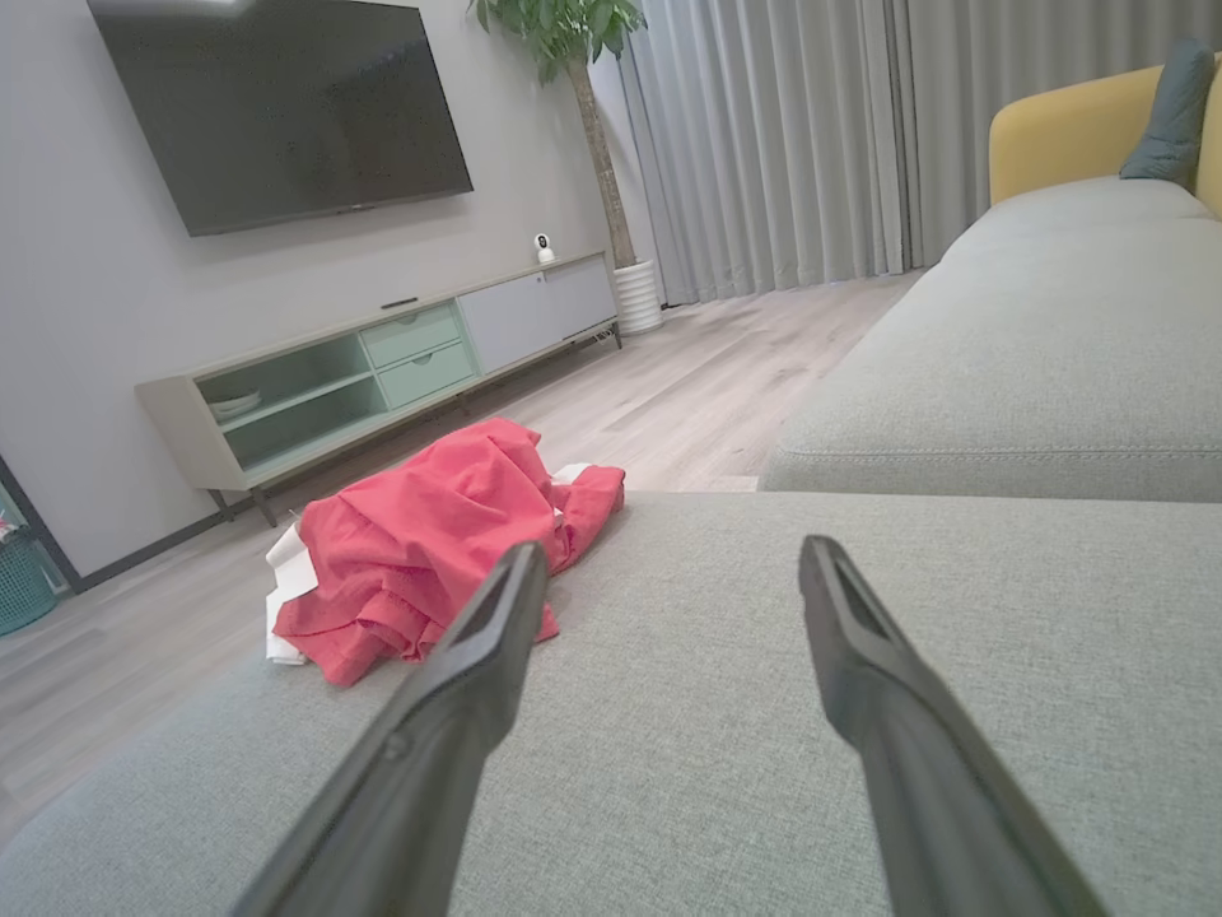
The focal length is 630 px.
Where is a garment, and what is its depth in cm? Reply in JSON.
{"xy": [405, 539], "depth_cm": 33.9}
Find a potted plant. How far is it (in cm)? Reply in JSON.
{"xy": [569, 29], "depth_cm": 301.3}
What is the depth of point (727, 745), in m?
0.249
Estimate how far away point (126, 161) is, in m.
1.834
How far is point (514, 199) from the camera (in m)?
3.137
